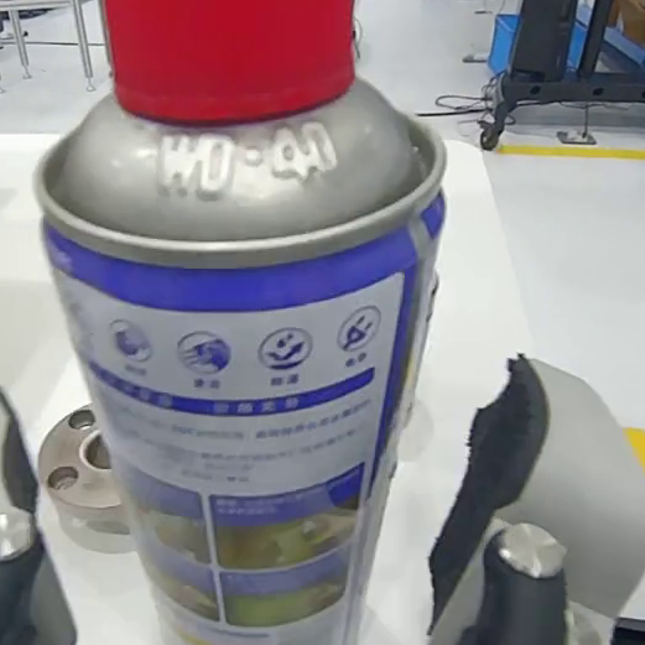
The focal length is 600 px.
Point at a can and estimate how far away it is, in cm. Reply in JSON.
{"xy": [243, 338], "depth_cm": 7.7}
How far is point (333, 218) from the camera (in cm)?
7.1
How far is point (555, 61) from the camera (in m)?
2.062
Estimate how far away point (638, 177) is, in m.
1.857
